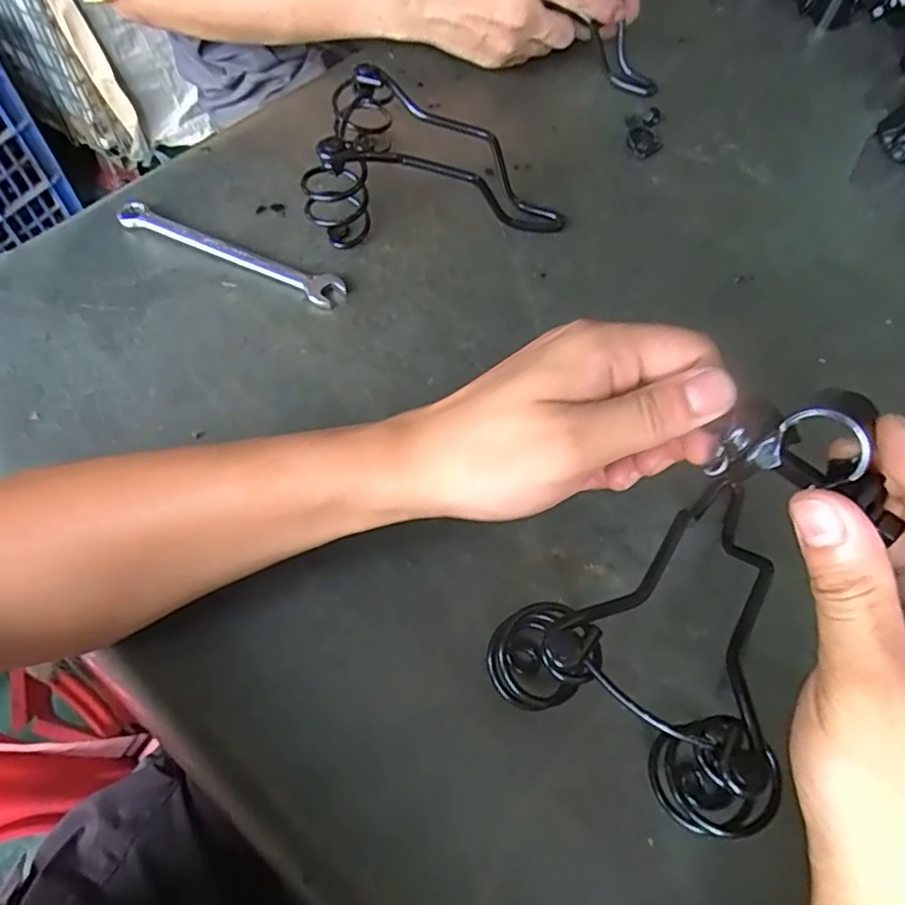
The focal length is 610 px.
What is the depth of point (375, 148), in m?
0.399
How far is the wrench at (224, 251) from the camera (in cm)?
41.9
